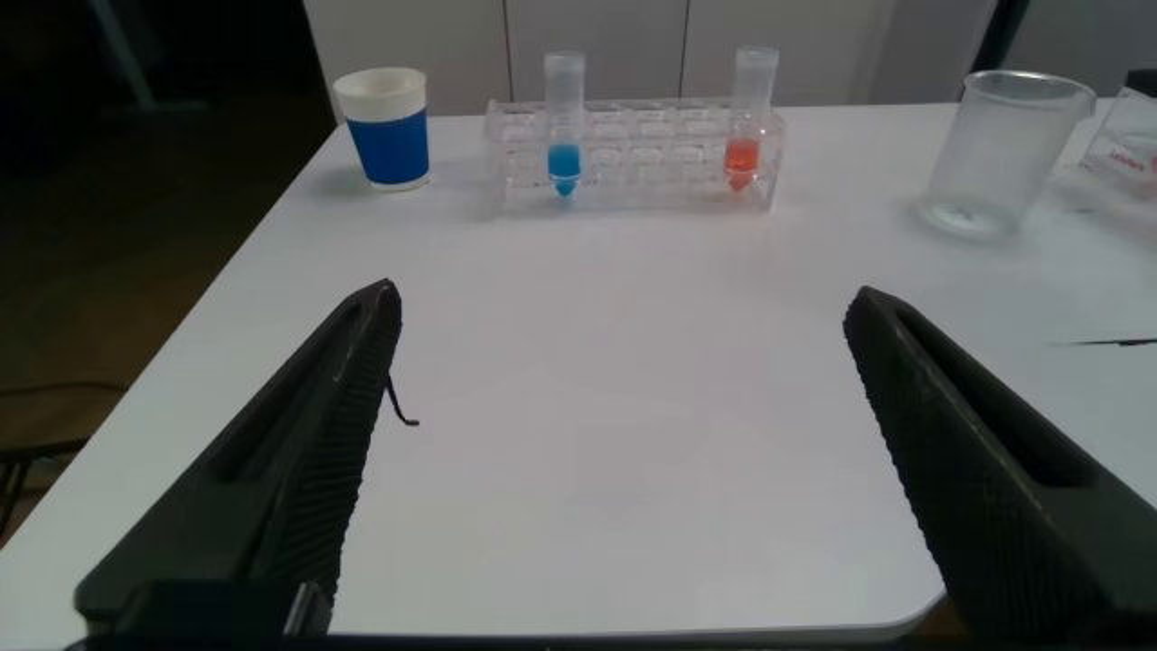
[INFO] the blue-and-white paper cup breadth: 6.4 cm
[INFO] farther target (the blue-and-white paper cup, the blue-pigment tube): the blue-and-white paper cup
[INFO] approx. length of the blue-and-white paper cup: 10.6 cm
